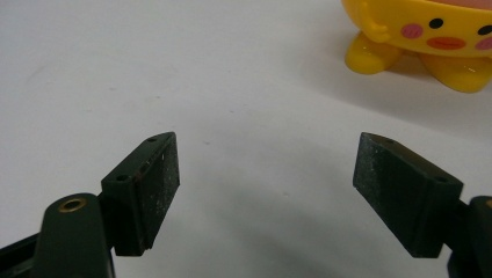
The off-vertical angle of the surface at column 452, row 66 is 37 degrees.
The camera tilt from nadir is 33 degrees.
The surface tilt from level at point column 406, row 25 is 81 degrees.
